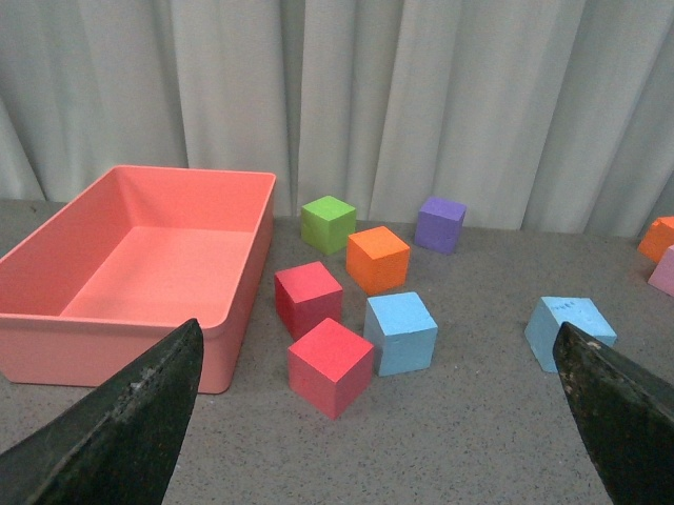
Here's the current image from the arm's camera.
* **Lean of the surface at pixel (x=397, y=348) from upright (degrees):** 0
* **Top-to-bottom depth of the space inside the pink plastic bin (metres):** 0.099
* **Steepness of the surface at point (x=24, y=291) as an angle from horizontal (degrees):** 87
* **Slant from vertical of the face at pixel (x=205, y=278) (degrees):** 90
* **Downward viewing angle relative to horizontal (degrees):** 33
